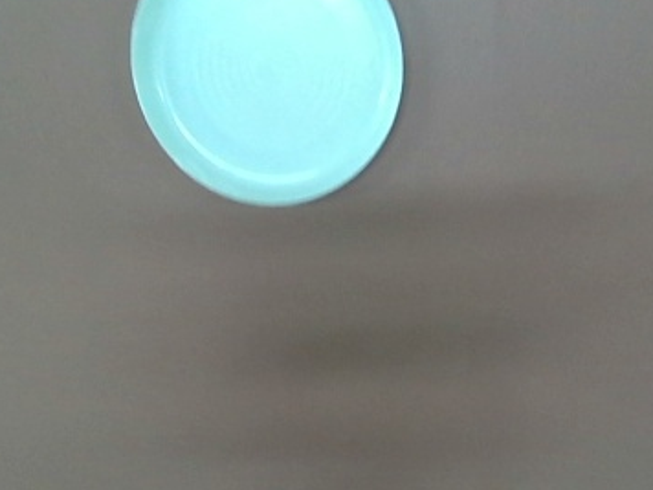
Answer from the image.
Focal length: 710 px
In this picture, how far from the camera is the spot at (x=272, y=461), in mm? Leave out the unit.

590

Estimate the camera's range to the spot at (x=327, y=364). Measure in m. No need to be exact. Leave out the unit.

0.56

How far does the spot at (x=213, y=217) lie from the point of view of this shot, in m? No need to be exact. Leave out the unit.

0.54

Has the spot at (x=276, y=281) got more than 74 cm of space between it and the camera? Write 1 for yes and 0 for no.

0

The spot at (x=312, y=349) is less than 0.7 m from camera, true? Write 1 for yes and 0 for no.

1

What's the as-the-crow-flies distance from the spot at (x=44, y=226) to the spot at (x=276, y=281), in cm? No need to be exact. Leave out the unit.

18

